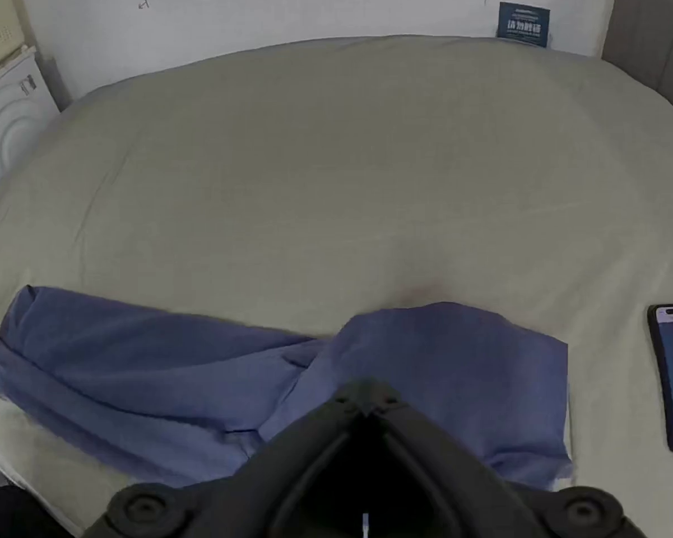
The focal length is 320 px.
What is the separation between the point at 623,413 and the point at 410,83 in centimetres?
59.1

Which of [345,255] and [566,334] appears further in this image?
[345,255]

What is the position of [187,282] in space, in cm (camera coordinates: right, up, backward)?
(-15.4, -1.6, -30.9)

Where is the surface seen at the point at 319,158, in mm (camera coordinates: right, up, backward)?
(-24, 143, -398)

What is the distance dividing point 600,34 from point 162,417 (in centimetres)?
135.4

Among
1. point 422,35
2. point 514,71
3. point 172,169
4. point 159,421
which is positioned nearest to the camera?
point 159,421

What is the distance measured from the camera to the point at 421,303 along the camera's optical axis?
0.864ft

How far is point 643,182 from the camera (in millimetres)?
288

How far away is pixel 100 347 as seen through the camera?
0.265 metres

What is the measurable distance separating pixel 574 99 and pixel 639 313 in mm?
457

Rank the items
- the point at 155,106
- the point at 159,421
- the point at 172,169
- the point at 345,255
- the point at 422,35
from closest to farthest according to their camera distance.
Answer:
the point at 159,421, the point at 345,255, the point at 172,169, the point at 155,106, the point at 422,35

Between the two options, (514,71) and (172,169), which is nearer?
(172,169)

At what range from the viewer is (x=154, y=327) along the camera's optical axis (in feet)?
0.907

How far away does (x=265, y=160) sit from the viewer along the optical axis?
1.351 feet

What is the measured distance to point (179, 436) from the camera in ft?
0.702

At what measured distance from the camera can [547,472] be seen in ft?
0.464

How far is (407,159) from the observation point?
0.374m

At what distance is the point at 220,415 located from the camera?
0.733ft

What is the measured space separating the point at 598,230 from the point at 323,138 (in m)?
0.375

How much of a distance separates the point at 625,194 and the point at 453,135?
254 millimetres

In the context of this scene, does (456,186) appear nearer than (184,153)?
Yes

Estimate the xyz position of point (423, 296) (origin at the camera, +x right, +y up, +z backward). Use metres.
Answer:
(0.074, -0.025, -0.267)

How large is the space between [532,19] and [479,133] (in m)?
0.753
